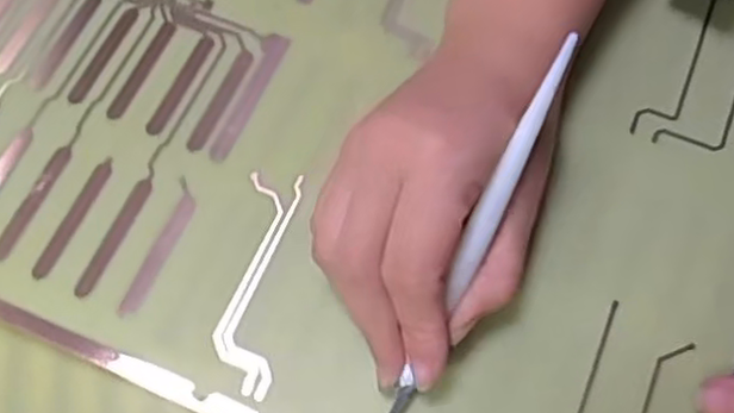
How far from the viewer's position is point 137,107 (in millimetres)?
363

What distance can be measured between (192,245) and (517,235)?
5.00 inches

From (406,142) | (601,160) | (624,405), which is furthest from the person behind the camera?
(601,160)

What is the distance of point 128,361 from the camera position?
318mm

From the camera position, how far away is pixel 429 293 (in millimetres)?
281

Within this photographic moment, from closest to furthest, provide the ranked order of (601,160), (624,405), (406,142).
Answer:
(406,142), (624,405), (601,160)

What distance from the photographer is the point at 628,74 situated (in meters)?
0.368

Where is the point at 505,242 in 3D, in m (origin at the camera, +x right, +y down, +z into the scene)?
(0.049, 0.013, 0.302)

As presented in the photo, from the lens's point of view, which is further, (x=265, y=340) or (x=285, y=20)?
(x=285, y=20)

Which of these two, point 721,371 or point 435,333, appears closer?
point 435,333

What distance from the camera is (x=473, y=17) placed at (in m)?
0.335

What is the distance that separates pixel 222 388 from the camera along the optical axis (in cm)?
31.4

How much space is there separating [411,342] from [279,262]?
0.070 meters

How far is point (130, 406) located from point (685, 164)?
9.62 inches

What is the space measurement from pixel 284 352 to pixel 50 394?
0.094 m

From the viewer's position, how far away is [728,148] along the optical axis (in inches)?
14.04

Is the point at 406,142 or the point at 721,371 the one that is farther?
the point at 721,371

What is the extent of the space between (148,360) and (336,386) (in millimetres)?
71

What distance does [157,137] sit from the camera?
355 mm

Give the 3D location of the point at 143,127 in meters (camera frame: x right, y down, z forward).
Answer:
(-0.094, -0.033, 0.358)

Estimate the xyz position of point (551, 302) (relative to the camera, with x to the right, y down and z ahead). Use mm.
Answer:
(71, 37, 326)

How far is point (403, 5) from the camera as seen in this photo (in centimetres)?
38.4

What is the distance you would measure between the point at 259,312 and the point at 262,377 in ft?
0.082
